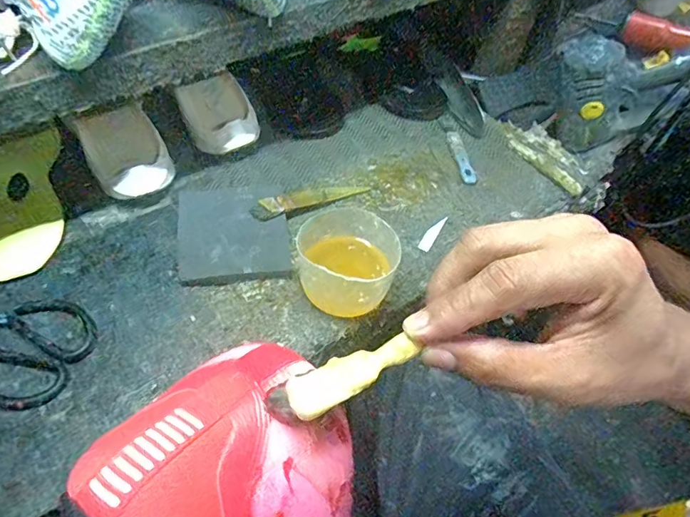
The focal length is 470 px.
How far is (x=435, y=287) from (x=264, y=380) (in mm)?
91

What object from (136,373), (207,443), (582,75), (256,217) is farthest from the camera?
(582,75)

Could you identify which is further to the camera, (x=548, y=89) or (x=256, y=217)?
(x=548, y=89)

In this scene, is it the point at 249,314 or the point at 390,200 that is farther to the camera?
the point at 390,200

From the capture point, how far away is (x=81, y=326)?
463 mm

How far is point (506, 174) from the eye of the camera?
60.9cm

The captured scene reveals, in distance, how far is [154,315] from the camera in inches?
18.78

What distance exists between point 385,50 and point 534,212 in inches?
12.46

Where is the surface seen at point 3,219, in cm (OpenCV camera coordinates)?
(-38.3, -4.3, 52.7)

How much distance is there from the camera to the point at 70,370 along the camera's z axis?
0.440 metres

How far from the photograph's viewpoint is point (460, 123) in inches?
26.32

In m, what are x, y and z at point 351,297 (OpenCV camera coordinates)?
(0.006, 0.038, 0.458)

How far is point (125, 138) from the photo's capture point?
541 mm

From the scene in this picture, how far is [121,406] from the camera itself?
1.391ft

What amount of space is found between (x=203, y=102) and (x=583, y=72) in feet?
1.638

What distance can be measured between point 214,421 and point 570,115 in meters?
0.672

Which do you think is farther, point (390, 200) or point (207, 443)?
point (390, 200)

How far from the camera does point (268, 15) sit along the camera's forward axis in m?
0.434

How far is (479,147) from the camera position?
0.641 m

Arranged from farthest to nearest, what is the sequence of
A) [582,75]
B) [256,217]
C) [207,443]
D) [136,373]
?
[582,75] → [256,217] → [136,373] → [207,443]

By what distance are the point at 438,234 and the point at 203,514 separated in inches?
17.30

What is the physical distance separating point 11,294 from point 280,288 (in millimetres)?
268

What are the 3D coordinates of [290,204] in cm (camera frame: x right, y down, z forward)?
(-6.1, -6.1, 52.6)
